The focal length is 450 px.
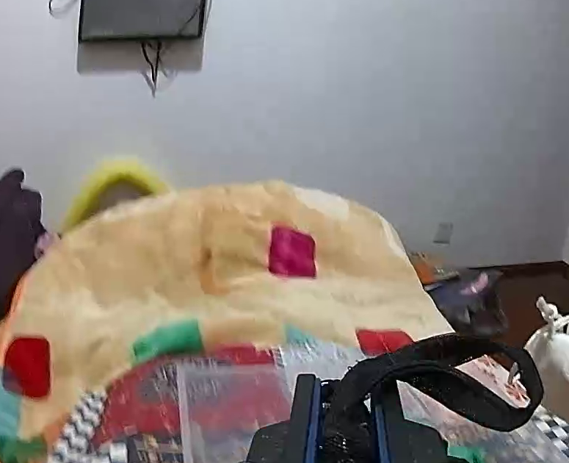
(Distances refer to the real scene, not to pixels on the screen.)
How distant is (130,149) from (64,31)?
47.5 centimetres

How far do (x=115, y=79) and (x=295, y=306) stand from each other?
3.584ft

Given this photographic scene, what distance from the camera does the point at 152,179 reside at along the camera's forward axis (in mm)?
1484

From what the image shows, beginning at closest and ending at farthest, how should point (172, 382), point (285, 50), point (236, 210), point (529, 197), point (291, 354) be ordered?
point (172, 382) < point (291, 354) < point (236, 210) < point (285, 50) < point (529, 197)

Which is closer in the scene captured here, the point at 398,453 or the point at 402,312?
the point at 398,453

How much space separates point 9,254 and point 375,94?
1.310 metres

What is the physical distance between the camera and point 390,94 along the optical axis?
5.211ft

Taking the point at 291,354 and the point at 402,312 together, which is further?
the point at 402,312

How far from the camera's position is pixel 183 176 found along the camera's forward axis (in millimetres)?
1527

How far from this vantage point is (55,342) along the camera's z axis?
574 mm

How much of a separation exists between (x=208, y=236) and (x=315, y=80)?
0.964 meters

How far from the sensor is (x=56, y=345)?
57.1 cm

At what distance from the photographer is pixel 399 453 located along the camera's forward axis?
8.1 cm

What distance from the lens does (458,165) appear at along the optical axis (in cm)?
177.1

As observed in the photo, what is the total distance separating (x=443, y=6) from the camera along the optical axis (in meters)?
1.497

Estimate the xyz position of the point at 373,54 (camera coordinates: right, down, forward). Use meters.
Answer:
(0.301, -0.642, 1.519)

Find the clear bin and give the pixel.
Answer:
(232, 389)

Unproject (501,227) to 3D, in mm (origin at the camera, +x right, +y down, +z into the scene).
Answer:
(1010, -33, 1946)
